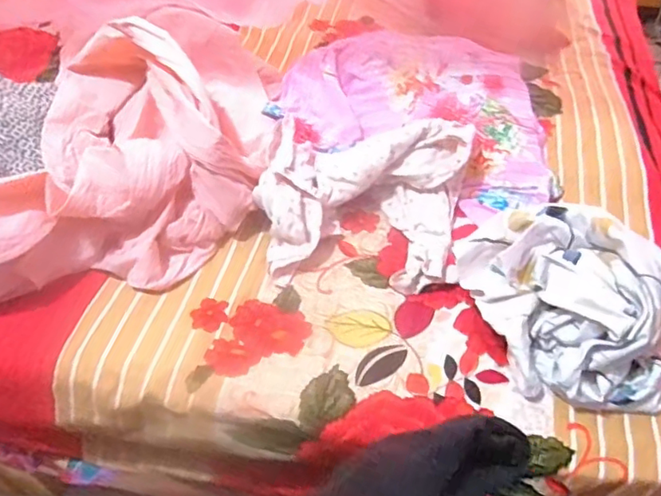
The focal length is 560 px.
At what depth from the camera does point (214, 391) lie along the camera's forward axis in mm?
557

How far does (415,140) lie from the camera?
660mm

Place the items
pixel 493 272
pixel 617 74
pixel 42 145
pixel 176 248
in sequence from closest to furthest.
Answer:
pixel 493 272, pixel 176 248, pixel 42 145, pixel 617 74

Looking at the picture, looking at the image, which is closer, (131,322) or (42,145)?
(131,322)

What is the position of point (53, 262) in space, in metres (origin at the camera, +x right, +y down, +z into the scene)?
(-0.293, 0.015, 0.614)

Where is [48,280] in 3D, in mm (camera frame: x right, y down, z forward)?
(-302, 34, 619)

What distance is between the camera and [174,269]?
2.087ft

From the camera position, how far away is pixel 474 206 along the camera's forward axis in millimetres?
636

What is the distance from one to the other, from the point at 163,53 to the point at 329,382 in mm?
404

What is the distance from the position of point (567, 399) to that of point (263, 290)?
12.82 inches

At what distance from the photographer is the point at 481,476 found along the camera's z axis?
20.37 inches

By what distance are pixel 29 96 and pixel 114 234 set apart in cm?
28.1

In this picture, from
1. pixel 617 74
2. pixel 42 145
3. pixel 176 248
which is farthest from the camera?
pixel 617 74

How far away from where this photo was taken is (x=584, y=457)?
0.503 metres

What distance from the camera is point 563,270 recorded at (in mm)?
545

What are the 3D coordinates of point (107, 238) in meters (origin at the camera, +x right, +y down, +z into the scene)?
(-0.249, -0.011, 0.642)

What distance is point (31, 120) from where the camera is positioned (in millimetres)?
751

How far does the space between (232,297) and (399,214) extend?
21.9cm

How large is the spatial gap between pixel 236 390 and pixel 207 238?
7.29 inches

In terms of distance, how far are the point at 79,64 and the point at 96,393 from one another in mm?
429

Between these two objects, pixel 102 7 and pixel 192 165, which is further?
pixel 102 7

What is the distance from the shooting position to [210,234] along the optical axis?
652 millimetres

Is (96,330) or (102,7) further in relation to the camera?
(102,7)
